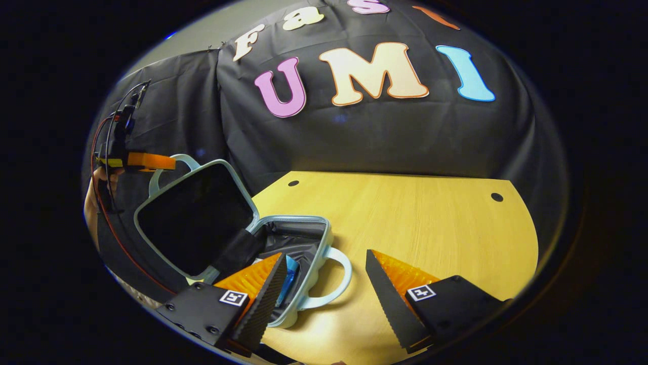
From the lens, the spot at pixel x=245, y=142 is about 35 in away.
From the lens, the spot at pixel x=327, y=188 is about 26 in away.
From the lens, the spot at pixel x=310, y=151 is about 30 in away.
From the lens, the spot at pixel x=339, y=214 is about 20 in away.
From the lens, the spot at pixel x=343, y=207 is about 21 in away.
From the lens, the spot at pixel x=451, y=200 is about 16 in away.
